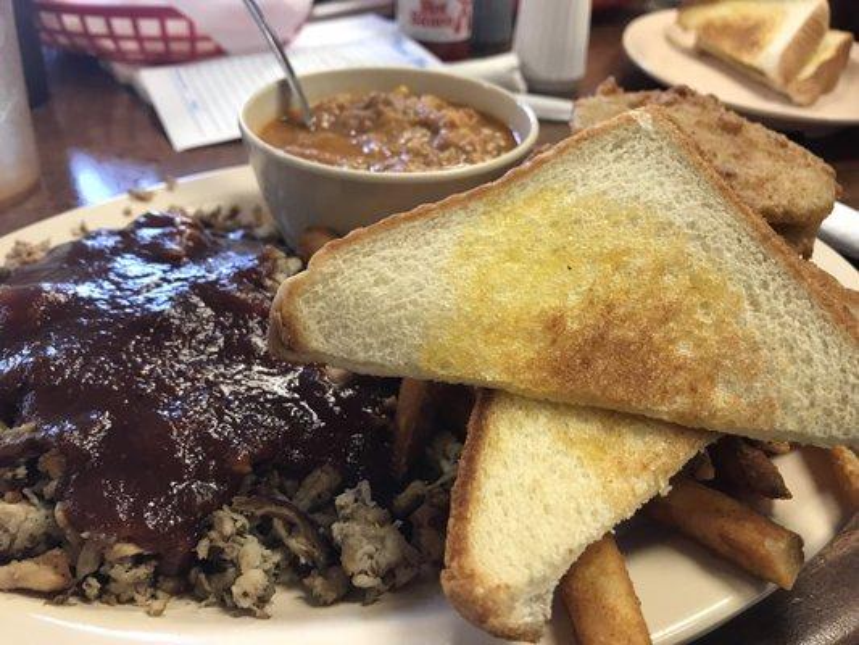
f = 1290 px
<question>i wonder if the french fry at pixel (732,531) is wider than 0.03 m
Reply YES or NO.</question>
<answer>NO</answer>
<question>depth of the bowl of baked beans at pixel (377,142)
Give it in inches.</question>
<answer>From where the picture was taken, the bowl of baked beans at pixel (377,142) is about 19.1 in away.</answer>
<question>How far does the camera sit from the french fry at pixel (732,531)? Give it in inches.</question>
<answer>The range from the camera to the french fry at pixel (732,531) is 13.8 in.</answer>
